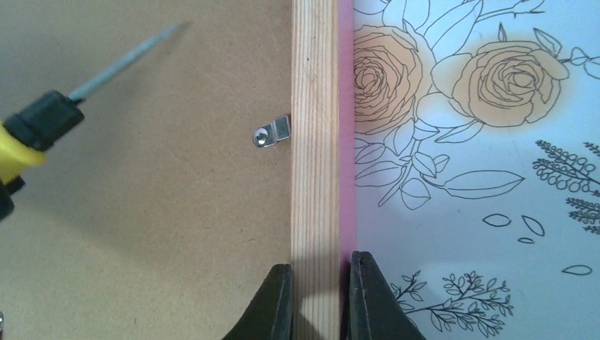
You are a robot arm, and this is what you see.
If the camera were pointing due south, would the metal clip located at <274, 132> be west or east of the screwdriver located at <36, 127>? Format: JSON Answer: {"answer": "west"}
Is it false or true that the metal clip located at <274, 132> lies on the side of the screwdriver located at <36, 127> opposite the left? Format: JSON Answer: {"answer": "true"}
